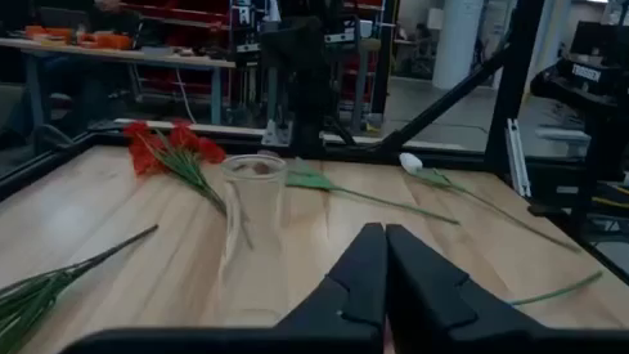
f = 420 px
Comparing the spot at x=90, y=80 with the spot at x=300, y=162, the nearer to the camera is the spot at x=300, y=162.
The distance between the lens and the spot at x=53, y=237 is 46.3 cm.
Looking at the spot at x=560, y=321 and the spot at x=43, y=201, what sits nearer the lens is the spot at x=560, y=321.
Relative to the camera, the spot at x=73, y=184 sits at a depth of 59.4 cm.
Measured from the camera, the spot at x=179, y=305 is 37.3 cm away.
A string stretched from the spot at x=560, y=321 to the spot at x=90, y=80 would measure 367.5 cm.
